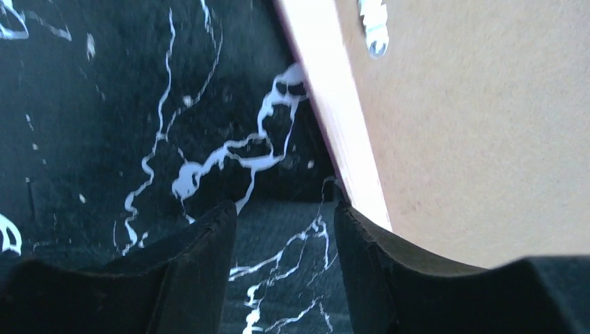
Camera-to-point at (63, 62) range?
(A) 10.7 centimeters
(B) 23.0 centimeters
-> (A)
Camera-to-point at (44, 154) range?
(A) 3.9 centimeters
(B) 12.3 centimeters
(C) 6.9 centimeters
(D) 2.2 centimeters
-> (B)
Camera-to-point at (239, 264) range?
(A) 17.0 centimeters
(B) 32.4 centimeters
-> (A)
Camera-to-point at (172, 25) range?
(A) 10.7 centimeters
(B) 3.4 centimeters
(C) 1.9 centimeters
(D) 6.0 centimeters
-> (A)
Camera-to-point at (331, 241) range?
(A) 35.2 centimeters
(B) 4.1 centimeters
(C) 8.5 centimeters
(D) 17.2 centimeters
-> (D)
